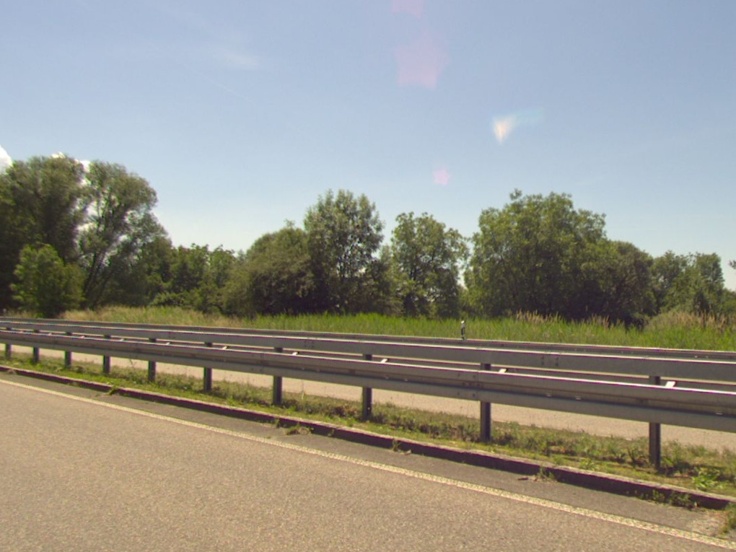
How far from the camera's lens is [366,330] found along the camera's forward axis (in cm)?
3331

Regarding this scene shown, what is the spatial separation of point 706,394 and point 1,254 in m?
79.9

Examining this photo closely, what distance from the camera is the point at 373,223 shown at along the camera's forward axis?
1707 inches

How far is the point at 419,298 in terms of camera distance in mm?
68610

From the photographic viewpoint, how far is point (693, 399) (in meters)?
5.51

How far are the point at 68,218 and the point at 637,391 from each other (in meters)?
83.2

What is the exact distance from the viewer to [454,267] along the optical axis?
72.2 metres

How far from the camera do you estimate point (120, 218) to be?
271 feet

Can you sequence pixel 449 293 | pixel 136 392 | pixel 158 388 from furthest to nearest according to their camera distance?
1. pixel 449 293
2. pixel 158 388
3. pixel 136 392

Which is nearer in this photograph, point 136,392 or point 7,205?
point 136,392

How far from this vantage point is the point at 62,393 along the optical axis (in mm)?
12873

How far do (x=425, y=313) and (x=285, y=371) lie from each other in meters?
63.6

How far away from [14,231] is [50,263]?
719 inches

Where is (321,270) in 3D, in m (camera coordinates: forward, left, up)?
(42.20, 2.58, 0.30)

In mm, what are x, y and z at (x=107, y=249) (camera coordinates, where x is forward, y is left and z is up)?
(80367, 27149, 2743)

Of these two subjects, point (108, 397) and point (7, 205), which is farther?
point (7, 205)

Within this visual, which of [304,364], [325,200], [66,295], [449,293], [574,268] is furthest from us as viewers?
[449,293]

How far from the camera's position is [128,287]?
81.8m

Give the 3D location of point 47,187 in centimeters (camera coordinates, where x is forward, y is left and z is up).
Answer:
(7816, 3217, 869)

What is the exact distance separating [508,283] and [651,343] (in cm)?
3402

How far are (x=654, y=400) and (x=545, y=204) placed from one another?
54749 millimetres

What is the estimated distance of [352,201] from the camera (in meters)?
43.4

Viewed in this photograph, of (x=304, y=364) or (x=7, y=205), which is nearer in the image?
(x=304, y=364)
